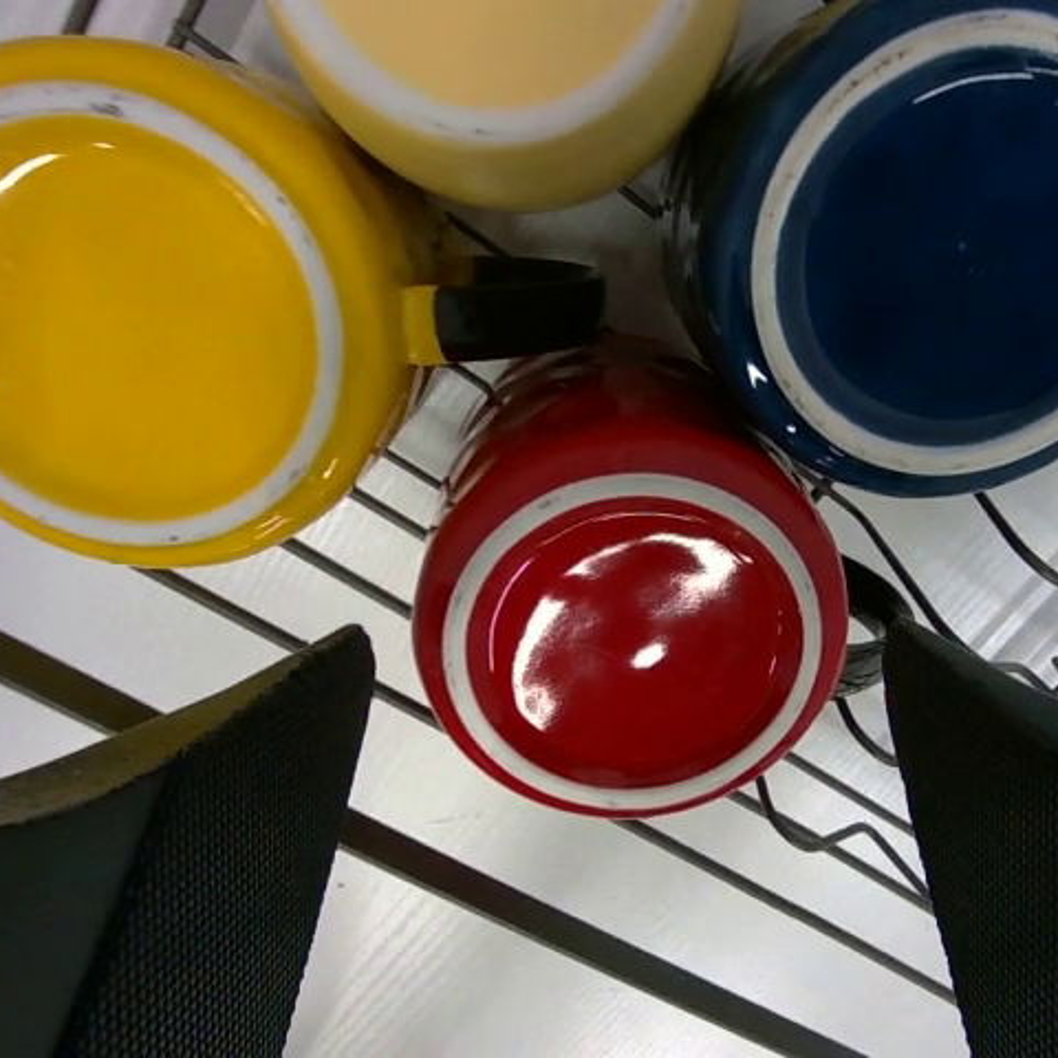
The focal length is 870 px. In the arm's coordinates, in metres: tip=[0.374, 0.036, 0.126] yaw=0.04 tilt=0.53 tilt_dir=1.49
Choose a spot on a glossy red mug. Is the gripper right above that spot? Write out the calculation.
Glossy red mug: pixel (629, 629)
Spot straight below the gripper: (617, 623)
Error right in the image ~ 0.003 m
Error up in the image ~ -0.002 m
Image right, in the arm's axes = (cos(yaw), sin(yaw)) = (cos(0.04), sin(0.04)) = (0.999, 0.040)
Image up, in the arm's axes = (-sin(yaw), cos(yaw)) = (-0.040, 0.999)
Move = error right * image right + error up * image up = 0.003 * (0.999, 0.040) + (-0.002) * (-0.040, 0.999) = (0.003, -0.002) m
New position = tip + move = (0.374, 0.036) + (0.003, -0.002) = (0.377, 0.034) m
Distance to move = sqrt(0.003**2 + (-0.002)**2) = 0.004 m
Lined up (within 0.02 m)? 0.004 < 0.02, so yes
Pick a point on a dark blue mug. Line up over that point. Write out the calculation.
Dark blue mug: pixel (942, 203)
Spot straight below the gripper: (617, 623)
Error right in the image ~ 0.051 m
Error up in the image ~ 0.070 m
Image right, in the arm's axes = (cos(yaw), sin(yaw)) = (cos(0.04), sin(0.04)) = (0.999, 0.040)
Image up, in the arm's axes = (-sin(yaw), cos(yaw)) = (-0.040, 0.999)
Move = error right * image right + error up * image up = 0.051 * (0.999, 0.040) + 0.070 * (-0.040, 0.999) = (0.048, 0.072) m
New position = tip + move = (0.374, 0.036) + (0.048, 0.072) = (0.422, 0.108) m
Distance to move = sqrt(0.048**2 + 0.072**2) = 0.087 m
Lined up to begin with (within 0.02 m)? 0.087 >= 0.02, so no
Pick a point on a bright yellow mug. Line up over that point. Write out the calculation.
Bright yellow mug: pixel (179, 307)
Spot straight below the gripper: (617, 623)
Error right in the image ~ -0.067 m
Error up in the image ~ 0.056 m
Image right, in the arm's axes = (cos(yaw), sin(yaw)) = (cos(0.04), sin(0.04)) = (0.999, 0.040)
Image up, in the arm's axes = (-sin(yaw), cos(yaw)) = (-0.040, 0.999)
Move = error right * image right + error up * image up = -0.067 * (0.999, 0.040) + 0.056 * (-0.040, 0.999) = (-0.069, 0.053) m
New position = tip + move = (0.374, 0.036) + (-0.069, 0.053) = (0.305, 0.089) m
Distance to move = sqrt((-0.069)**2 + 0.053**2) = 0.087 m
Lined up to begin with (within 0.02 m)? 0.087 >= 0.02, so no
